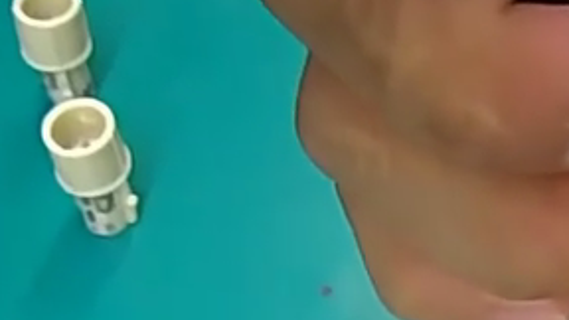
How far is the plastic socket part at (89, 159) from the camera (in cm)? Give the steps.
Edges: (68, 99), (116, 236)
True span ~ 4.0 cm
Apparent span = sqrt((116 - 68)**2 + (236 - 99)**2) = 145 px
Focal length ~ 1130 px
Depth = focal length * true span / apparent span = 1130 * 4.0 / 145 = 31.2 cm
